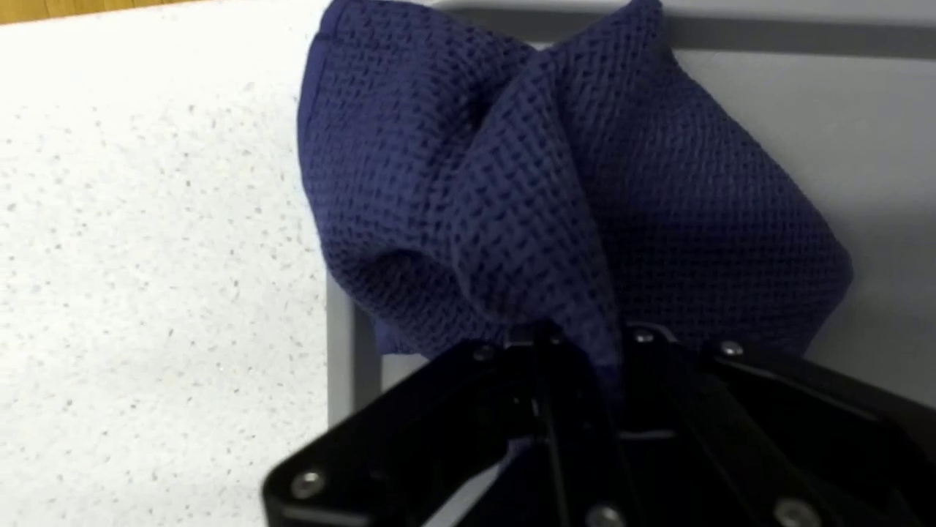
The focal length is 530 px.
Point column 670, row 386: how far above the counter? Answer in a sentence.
It's 0.127 metres up.
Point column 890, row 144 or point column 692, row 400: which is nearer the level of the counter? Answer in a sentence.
It's point column 890, row 144.
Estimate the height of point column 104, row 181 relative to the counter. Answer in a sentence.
Its height is 0.000 metres.
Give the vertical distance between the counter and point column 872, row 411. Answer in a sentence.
Its height is 0.130 metres.
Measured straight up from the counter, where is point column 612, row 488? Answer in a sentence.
It's 0.155 metres up.
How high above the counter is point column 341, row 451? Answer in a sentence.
It's 0.143 metres up.
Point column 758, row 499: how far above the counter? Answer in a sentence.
Its height is 0.157 metres.
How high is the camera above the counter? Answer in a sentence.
The camera is at 0.223 metres.
